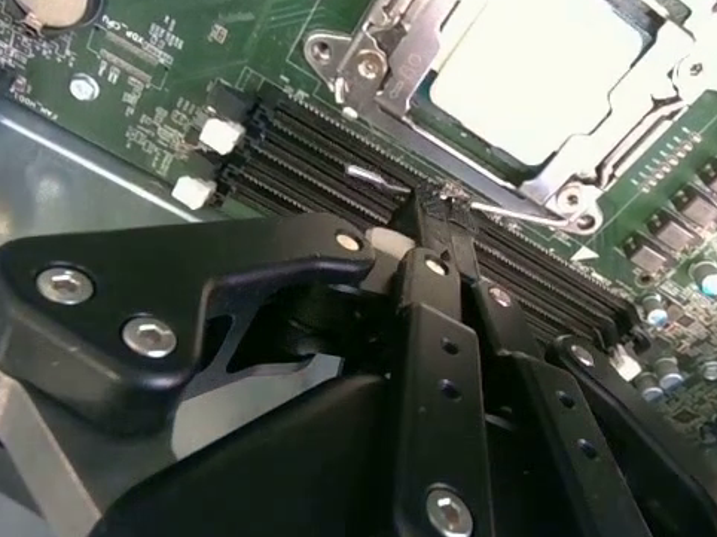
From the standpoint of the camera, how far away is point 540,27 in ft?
0.459

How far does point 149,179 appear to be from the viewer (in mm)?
184

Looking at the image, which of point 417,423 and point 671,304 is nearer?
point 417,423

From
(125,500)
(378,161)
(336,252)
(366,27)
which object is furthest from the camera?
(378,161)

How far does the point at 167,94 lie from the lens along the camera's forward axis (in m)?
0.169

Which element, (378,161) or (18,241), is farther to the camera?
(378,161)

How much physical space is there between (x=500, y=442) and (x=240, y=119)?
107mm

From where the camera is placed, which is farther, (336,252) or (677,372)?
(677,372)

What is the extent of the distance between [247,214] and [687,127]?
0.132 m

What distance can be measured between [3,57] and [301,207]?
92 mm

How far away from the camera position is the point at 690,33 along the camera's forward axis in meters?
0.140

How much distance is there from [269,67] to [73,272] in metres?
0.103

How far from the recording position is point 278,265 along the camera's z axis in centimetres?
9.6

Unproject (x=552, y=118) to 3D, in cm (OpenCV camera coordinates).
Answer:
(5.2, -4.0, 15.3)

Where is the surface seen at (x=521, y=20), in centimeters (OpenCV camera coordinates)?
(3.9, -6.0, 13.9)

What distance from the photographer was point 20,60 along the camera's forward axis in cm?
16.7

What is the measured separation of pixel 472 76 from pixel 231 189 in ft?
0.253

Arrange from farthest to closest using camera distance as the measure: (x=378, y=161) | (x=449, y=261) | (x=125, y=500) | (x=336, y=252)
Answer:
(x=378, y=161) > (x=449, y=261) > (x=336, y=252) > (x=125, y=500)

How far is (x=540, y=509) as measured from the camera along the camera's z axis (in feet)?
0.253

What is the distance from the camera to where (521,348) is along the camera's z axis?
0.353 feet

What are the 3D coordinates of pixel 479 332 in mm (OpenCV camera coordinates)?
(23, 12, 112)

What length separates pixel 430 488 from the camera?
0.212 feet
